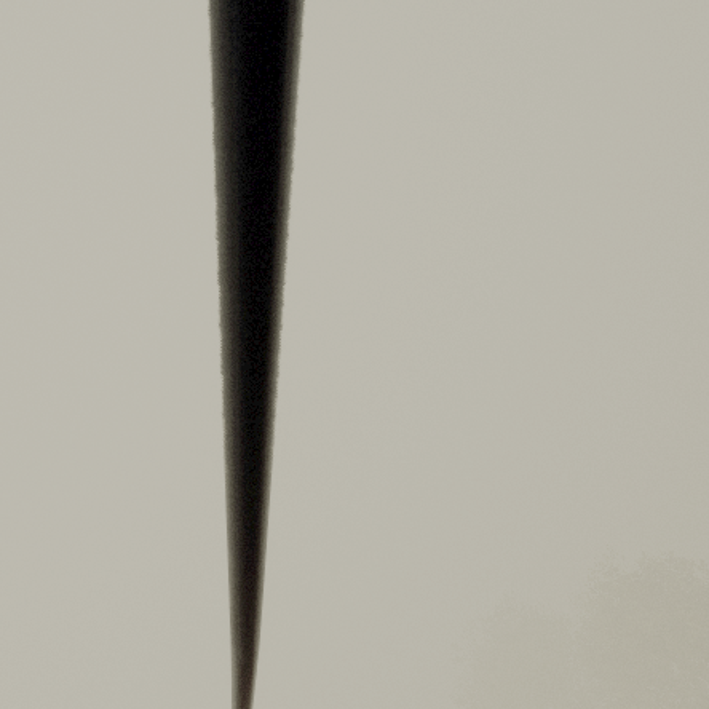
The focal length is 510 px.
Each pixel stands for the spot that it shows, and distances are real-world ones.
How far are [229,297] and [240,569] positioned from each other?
2.21 ft

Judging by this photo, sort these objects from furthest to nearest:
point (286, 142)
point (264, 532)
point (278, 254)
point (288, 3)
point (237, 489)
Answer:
point (264, 532) > point (237, 489) > point (278, 254) > point (286, 142) > point (288, 3)

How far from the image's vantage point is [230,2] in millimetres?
395

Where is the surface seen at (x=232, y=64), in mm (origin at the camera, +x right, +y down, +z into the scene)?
(-104, -240, 423)

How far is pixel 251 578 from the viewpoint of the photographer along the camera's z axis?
3.40 feet

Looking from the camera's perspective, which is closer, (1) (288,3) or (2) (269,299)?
(1) (288,3)

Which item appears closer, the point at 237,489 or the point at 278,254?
the point at 278,254

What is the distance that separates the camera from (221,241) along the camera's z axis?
540 millimetres

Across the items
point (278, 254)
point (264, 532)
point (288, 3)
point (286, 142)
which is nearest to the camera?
point (288, 3)

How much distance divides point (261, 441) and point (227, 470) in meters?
0.11

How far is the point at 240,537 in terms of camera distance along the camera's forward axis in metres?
0.94

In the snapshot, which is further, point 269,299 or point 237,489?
point 237,489

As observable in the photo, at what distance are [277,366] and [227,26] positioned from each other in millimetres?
404

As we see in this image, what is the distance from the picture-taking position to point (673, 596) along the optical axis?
1117 inches

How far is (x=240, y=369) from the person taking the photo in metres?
0.65

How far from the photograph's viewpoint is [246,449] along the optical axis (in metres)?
0.76
